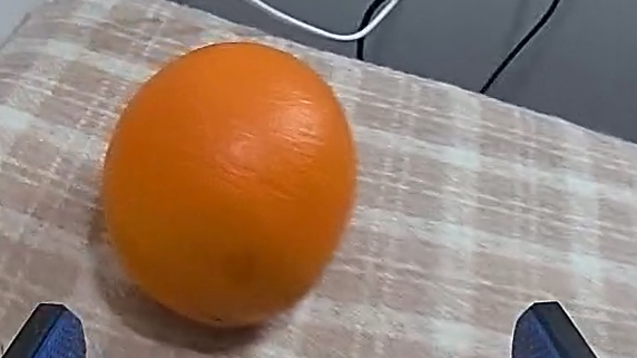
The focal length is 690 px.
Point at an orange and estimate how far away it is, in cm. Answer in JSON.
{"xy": [232, 167], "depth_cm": 14.6}
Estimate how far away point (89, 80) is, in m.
0.229
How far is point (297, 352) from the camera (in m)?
0.173
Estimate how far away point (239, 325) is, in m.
0.167
